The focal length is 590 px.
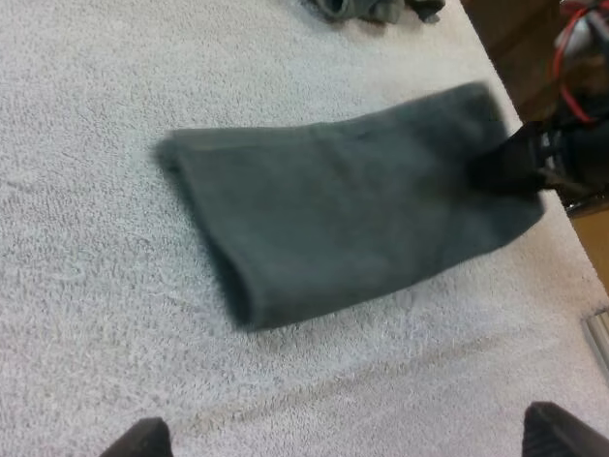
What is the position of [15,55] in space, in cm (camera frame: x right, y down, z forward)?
(-15.2, -9.1, 31.8)

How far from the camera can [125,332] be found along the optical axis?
290mm

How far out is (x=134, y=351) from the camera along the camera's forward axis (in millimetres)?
289

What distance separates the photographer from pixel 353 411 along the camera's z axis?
0.35 m

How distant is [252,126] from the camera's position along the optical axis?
40.6cm

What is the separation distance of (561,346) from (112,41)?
442mm

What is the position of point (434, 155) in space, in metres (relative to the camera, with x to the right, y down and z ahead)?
(0.114, -0.064, 0.517)

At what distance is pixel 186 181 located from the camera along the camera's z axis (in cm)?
34.8

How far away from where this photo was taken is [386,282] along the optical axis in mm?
415

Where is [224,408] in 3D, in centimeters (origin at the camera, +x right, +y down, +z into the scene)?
(-4.1, 9.3, 30.5)

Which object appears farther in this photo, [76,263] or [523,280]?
[523,280]

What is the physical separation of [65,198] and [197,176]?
0.08m

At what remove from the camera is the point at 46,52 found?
1.083 feet

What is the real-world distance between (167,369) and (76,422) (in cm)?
4.9

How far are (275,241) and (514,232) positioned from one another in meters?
0.28

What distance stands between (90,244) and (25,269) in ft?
0.11

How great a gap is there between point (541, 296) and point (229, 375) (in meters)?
0.35

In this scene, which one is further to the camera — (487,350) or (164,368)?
(487,350)

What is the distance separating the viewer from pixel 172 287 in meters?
0.32

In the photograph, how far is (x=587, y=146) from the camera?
39.9 cm
